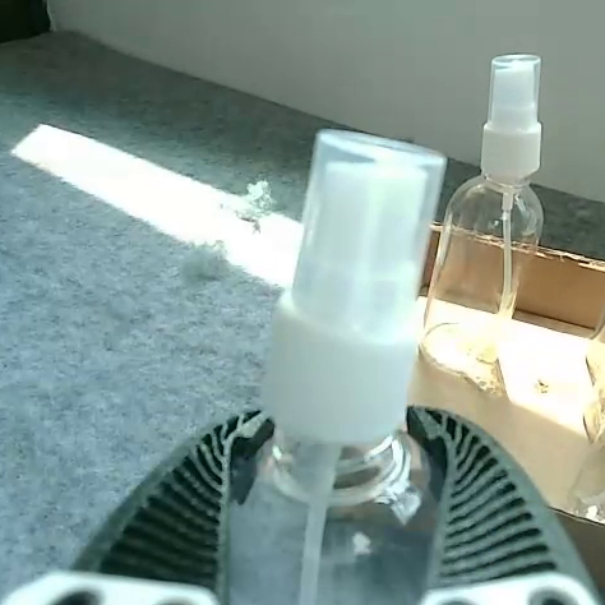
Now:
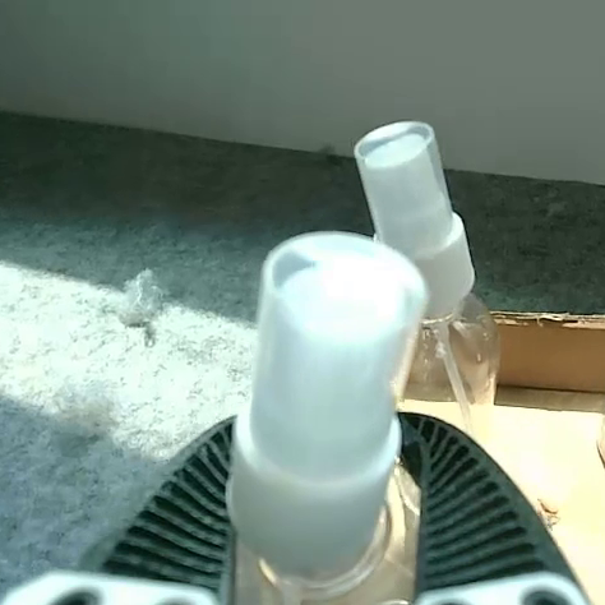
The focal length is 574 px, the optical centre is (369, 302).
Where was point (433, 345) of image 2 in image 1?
[498, 206]
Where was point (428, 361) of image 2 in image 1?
[490, 224]
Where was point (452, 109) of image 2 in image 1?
hidden
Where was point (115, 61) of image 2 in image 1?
[256, 37]
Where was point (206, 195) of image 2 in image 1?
[307, 150]
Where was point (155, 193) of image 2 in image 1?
[266, 140]
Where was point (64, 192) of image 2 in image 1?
[193, 124]
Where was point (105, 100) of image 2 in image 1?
[235, 66]
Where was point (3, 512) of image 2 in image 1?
[139, 307]
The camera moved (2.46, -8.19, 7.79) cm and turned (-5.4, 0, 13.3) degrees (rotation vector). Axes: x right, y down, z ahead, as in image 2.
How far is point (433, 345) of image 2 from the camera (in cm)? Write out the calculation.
Same point in image 1: (498, 206)
Lens distortion: small
Without the rotation = (498, 206) rotated by (5.4, 0, -13.3) degrees = (468, 122)
Shift in y = 122 - 345 = -223 px
Pixels from centre = 122 - 302 = -180 px
Depth = (focal length * move down - pixels from centre * move ahead) / shift = (574 * (-8.19) - (-180) * 7.79) / (-223) = (-4701.06 - (-1402.2)) / (-223) = -3298.86 / (-223) = 14.8 cm
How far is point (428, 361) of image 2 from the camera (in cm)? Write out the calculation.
Same point in image 1: (490, 224)
Lens distortion: small
Without the rotation = (490, 224) rotated by (5.4, 0, -13.3) degrees = (464, 142)
Shift in y = 142 - 361 = -219 px
Pixels from centre = 142 - 302 = -160 px
Depth = (focal length * move down - pixels from centre * move ahead) / shift = (574 * (-8.19) - (-160) * 7.79) / (-219) = (-4701.06 - (-1246.4)) / (-219) = -3454.66 / (-219) = 15.8 cm
